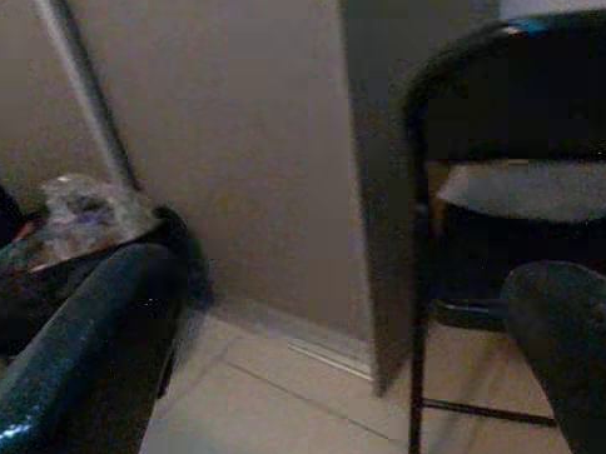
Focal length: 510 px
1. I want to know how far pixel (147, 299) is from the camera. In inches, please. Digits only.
3.2
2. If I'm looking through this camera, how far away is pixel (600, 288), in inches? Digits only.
3.2
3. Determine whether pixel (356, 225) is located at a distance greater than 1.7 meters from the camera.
nope
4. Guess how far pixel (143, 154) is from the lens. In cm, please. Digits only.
106.4
